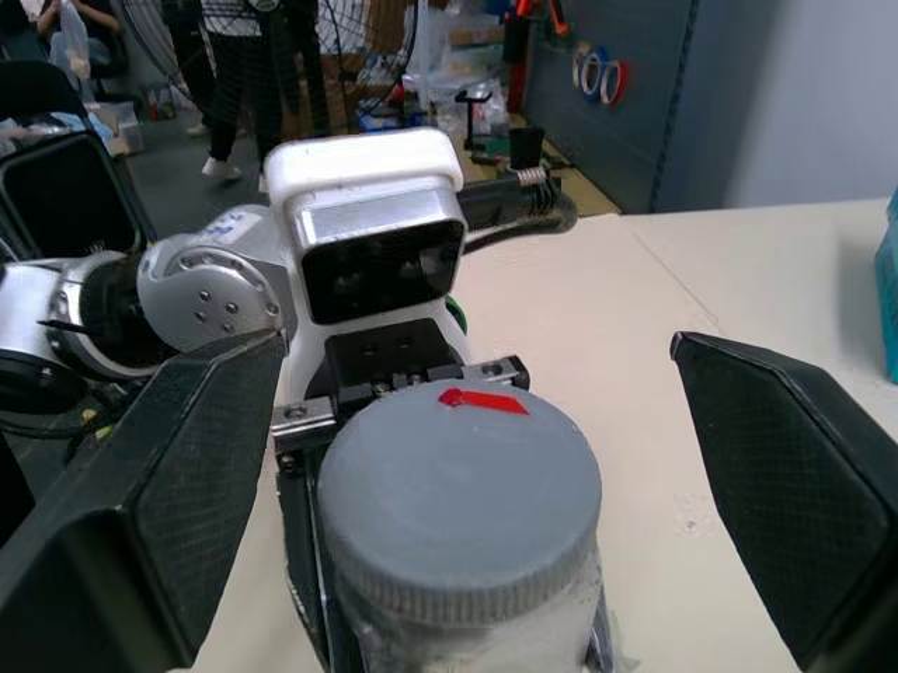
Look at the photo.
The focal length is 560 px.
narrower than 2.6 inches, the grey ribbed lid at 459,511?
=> Yes.
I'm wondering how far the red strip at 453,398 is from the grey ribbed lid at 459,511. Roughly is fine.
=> Around 1 inch.
